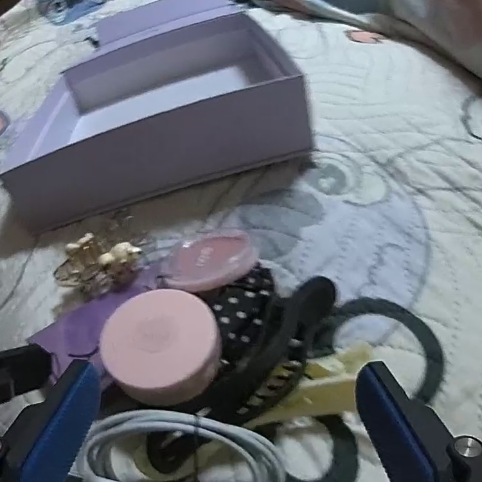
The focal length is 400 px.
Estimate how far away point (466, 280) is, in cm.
19.0
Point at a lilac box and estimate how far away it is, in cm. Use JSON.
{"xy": [116, 129], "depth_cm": 23.3}
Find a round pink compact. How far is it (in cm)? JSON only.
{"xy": [159, 344], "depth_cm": 15.5}
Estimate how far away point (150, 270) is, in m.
0.219
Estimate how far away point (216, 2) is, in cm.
54.8
